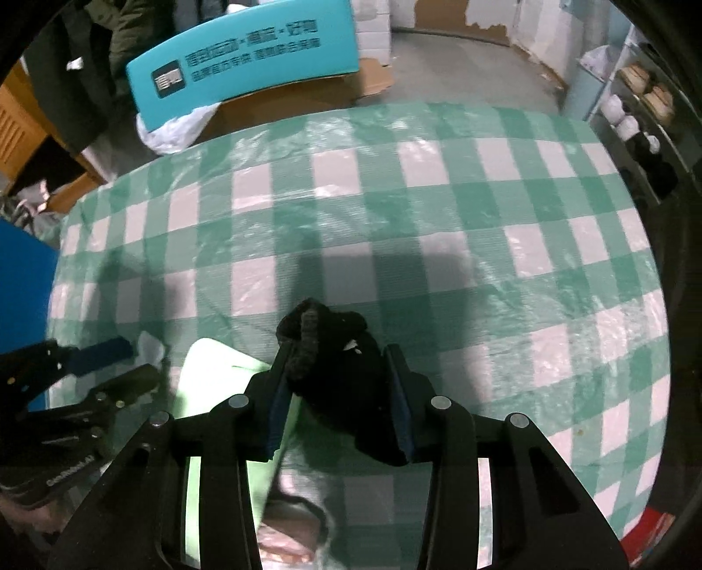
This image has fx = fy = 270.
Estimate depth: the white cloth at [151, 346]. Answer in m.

0.153 m

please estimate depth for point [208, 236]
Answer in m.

0.173 m

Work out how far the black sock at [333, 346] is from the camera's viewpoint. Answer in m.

0.111 m

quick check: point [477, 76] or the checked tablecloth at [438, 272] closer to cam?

The checked tablecloth at [438, 272]

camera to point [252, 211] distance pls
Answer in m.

0.172 m

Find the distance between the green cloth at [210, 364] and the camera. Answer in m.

0.152 m

